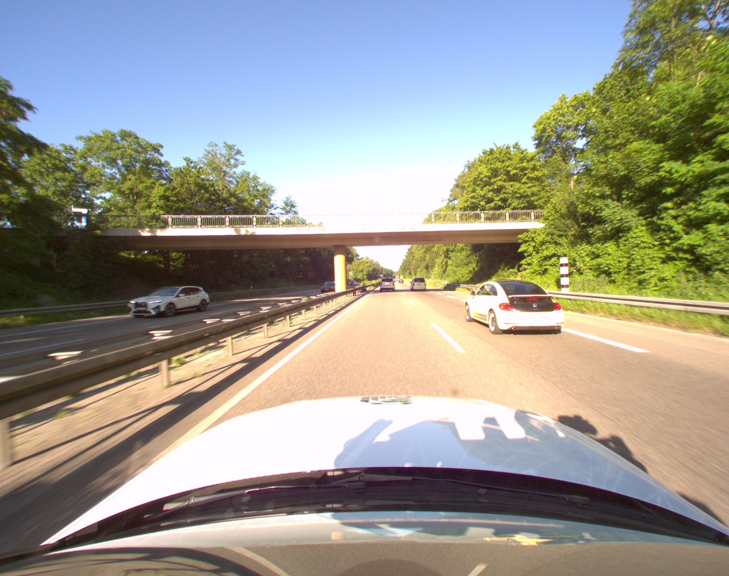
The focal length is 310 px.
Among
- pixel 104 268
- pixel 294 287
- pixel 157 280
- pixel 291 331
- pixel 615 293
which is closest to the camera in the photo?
pixel 291 331

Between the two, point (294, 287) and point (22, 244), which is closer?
point (22, 244)

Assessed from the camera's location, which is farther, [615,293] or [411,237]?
[411,237]

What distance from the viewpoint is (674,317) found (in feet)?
27.7

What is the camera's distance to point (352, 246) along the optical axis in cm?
3041

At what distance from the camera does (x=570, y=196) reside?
63.3 ft

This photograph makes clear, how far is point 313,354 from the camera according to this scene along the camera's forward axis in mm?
6546

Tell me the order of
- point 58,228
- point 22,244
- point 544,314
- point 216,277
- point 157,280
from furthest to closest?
point 216,277 → point 157,280 → point 58,228 → point 22,244 → point 544,314

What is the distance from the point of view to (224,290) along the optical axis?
1592 inches

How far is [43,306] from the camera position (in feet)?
63.3

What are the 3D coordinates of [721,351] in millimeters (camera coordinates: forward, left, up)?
(5792, -7049, -1245)

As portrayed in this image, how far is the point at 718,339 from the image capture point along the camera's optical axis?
686 cm

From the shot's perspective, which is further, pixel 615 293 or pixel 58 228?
pixel 58 228

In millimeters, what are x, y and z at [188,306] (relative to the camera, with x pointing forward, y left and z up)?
(19412, 10506, -1041)

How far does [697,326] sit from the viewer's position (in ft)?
25.6

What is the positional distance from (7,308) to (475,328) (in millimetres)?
23037

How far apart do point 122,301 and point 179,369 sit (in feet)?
66.0

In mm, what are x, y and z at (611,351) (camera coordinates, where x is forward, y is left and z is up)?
(6117, -5045, -1266)

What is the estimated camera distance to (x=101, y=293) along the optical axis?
23.6 meters

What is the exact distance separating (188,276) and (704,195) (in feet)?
124

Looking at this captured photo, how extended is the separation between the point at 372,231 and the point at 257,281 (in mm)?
30584

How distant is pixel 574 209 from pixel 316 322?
1766 centimetres

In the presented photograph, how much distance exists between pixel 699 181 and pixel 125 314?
29067 mm
